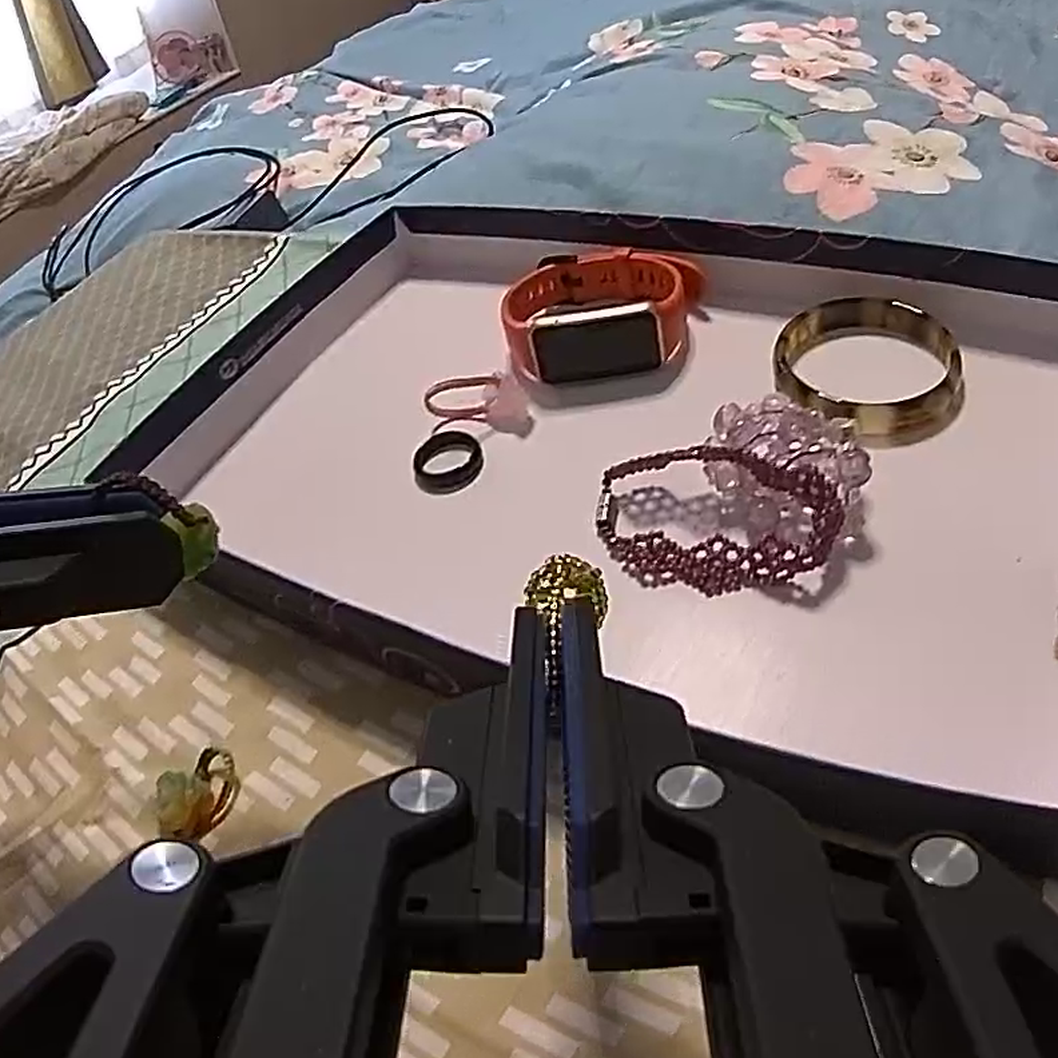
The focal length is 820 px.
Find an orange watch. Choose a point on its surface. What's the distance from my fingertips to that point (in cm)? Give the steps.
Where the fingertips would meet: pixel (551, 656), depth ~ 12.9 cm
Orange watch: pixel (588, 315), depth ~ 25.9 cm
Ahead = object depth - fingertip depth = 25.9 - 12.9 = 13.0 cm
Right of the fingertips ~ 1.3 cm
Down from the fingertips ~ -7.3 cm
Straight-line distance = sqrt(ahead**2 + right**2 + down**2) = sqrt(13.0**2 + 1.3**2 + (-7.3)**2) = 15.0 cm
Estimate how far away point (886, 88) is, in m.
0.574
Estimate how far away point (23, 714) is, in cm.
20.7
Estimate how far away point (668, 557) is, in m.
0.209
